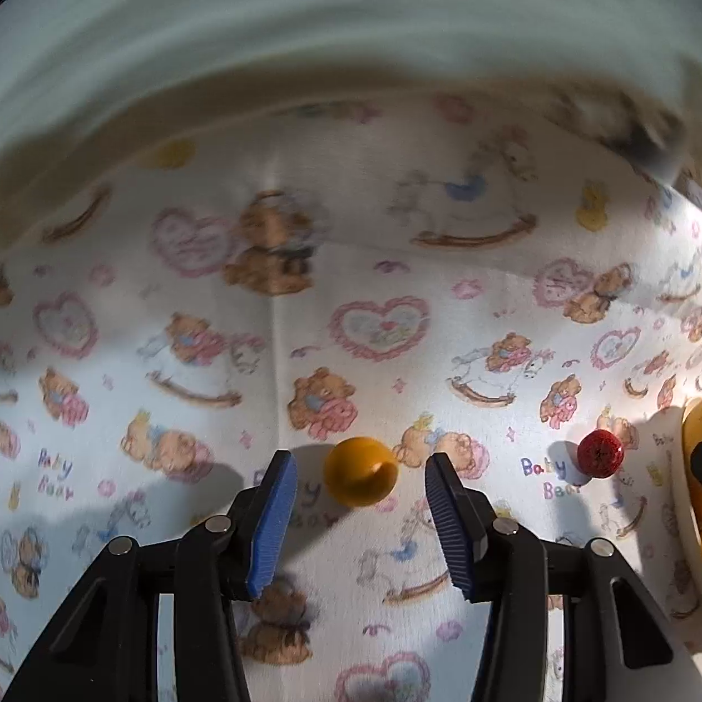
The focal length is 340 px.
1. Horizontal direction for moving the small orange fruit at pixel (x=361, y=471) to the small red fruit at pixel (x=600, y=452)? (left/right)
right
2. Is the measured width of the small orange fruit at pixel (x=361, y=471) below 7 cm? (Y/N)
Y
